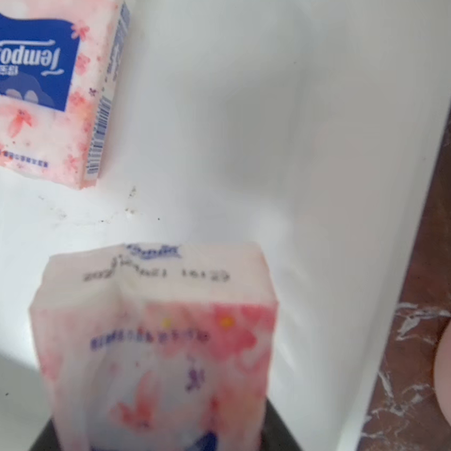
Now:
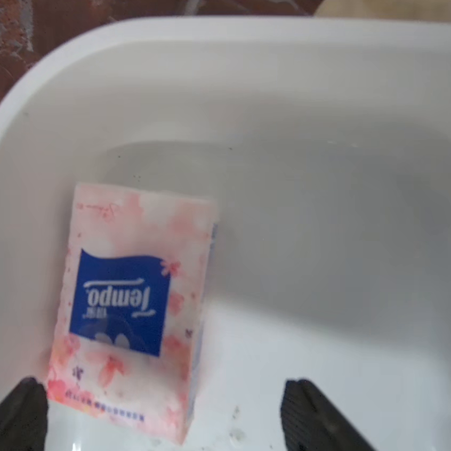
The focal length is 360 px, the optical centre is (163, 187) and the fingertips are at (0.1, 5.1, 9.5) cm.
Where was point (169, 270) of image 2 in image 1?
[79, 33]
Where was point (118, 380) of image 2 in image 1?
[26, 131]
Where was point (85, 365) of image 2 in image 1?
out of view
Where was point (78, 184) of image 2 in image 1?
out of view
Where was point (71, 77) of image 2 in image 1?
out of view
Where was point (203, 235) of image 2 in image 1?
[112, 5]
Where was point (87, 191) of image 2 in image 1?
out of view
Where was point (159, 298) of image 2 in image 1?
[67, 59]
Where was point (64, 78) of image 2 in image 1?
out of view
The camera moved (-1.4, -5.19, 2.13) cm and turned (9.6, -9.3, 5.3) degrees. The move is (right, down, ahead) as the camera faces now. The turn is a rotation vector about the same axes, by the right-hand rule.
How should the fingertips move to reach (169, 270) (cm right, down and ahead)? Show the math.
Match in image 1: (79, 33)
Lens distortion: small, but non-square pixels can throw off triangulation
Estimated depth ~ 11.7 cm
Right of the camera ~ 0.2 cm
Down from the camera ~ 2.5 cm
From the fingertips = (right, down, depth) - fingertips = (0.2, 2.5, 11.7) - (0.1, 5.1, 9.5) = (0.1, -2.6, 2.2) cm
Between the fingers? no
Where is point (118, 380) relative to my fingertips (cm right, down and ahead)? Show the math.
Match in image 1: (26, 131)
Lens distortion: small, but non-square pixels can throw off triangulation
Estimated depth ~ 11.9 cm
Right of the camera ~ -1.5 cm
Down from the camera ~ 6.0 cm
From the fingertips = (right, down, depth) - fingertips = (-1.5, 6.0, 11.9) - (0.1, 5.1, 9.5) = (-1.6, 0.9, 2.4) cm
Between the fingers? no
